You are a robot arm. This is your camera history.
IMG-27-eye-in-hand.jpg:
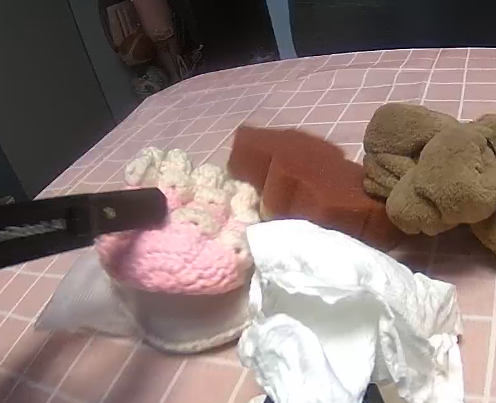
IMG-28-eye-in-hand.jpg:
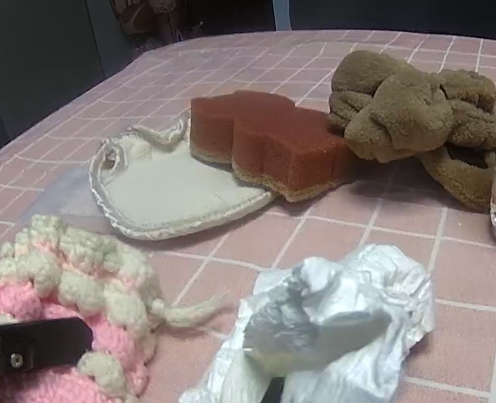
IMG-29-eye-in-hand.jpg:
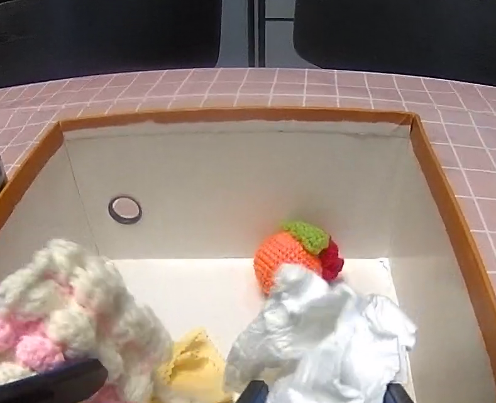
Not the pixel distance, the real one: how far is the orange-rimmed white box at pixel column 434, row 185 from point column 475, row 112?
roughly 35.4 cm
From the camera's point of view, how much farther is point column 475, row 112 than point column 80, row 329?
roughly 34.6 cm
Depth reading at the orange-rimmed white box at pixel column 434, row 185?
roughly 20.3 cm
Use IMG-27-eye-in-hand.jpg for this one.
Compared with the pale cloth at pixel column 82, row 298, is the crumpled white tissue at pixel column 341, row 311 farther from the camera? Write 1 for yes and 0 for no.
0
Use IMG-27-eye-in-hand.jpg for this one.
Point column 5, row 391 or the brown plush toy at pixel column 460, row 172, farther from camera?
point column 5, row 391
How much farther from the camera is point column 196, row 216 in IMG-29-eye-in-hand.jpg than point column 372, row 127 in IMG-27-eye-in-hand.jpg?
5.2 cm
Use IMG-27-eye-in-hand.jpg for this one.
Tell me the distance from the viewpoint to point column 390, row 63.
roughly 54.2 cm
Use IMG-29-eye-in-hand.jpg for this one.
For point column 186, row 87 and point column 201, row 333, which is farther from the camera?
point column 186, row 87
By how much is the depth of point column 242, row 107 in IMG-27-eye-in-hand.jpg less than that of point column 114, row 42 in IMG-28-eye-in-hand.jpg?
213.5 cm
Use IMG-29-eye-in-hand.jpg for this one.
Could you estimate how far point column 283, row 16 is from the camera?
roughly 184.7 cm
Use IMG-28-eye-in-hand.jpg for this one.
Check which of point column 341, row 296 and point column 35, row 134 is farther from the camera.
point column 35, row 134
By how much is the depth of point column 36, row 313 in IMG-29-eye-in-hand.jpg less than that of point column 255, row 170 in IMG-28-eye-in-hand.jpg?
13.1 cm
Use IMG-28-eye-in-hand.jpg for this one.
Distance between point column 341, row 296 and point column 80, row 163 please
roughly 35.7 cm
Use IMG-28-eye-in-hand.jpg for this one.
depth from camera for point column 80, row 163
roughly 40.9 cm
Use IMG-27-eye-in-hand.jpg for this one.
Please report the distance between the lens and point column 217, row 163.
roughly 43.5 cm
